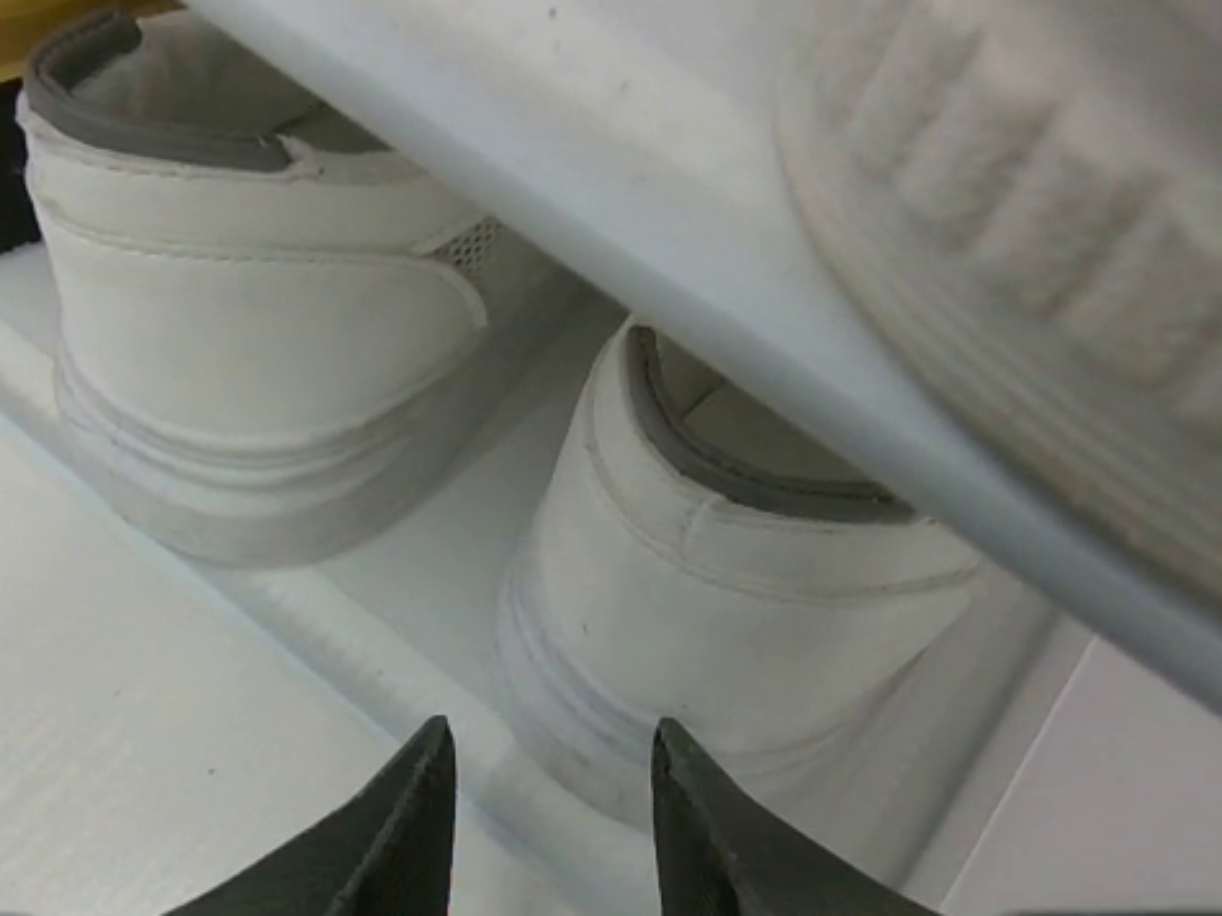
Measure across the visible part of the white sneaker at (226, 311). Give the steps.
Physical size ≈ 8.7 cm
Endpoints: (29, 176), (448, 462)
Apparent size = sqrt((448 - 29)^2 + (462 - 176)^2) = 507 px
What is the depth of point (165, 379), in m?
0.157
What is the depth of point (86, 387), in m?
0.167
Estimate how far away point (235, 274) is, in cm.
14.2
